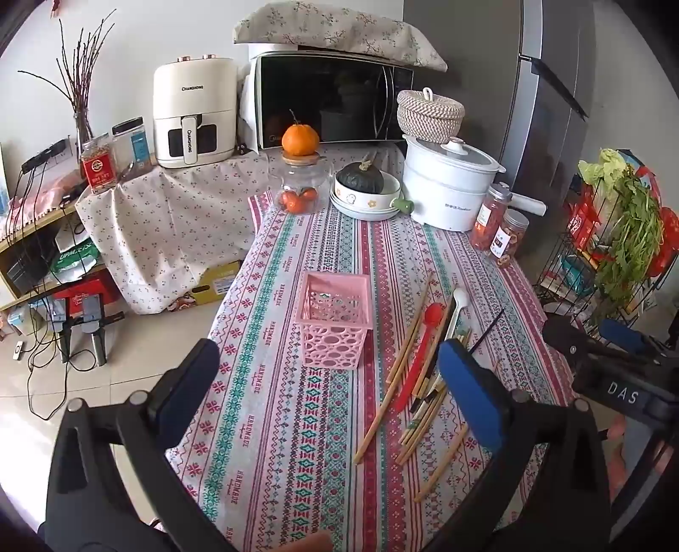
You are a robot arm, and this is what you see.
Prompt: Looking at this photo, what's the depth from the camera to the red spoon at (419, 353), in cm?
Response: The red spoon at (419, 353) sits about 32.2 centimeters away.

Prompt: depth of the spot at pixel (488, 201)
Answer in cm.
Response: It's about 45.6 centimeters away.

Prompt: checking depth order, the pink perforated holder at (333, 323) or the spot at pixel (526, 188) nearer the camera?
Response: The pink perforated holder at (333, 323) is in front.

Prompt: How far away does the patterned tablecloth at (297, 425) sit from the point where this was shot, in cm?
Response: It's 24.9 centimeters away.

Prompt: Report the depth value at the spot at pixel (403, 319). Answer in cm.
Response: Roughly 37.2 centimeters from the viewpoint.

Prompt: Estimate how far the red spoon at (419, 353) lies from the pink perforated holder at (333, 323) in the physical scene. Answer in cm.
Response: That's roughly 15.2 centimeters.

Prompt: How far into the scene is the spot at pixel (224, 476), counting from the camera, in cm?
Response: I'd estimate 18.8 centimeters.

